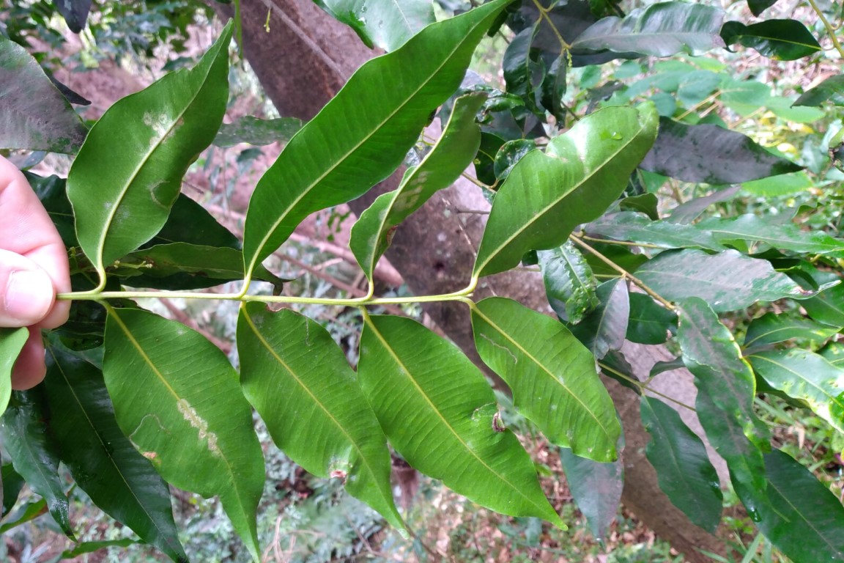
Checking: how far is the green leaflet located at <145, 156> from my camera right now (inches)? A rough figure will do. 6
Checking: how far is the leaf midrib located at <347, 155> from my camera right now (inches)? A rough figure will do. 5
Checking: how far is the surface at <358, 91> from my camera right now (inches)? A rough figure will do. 5
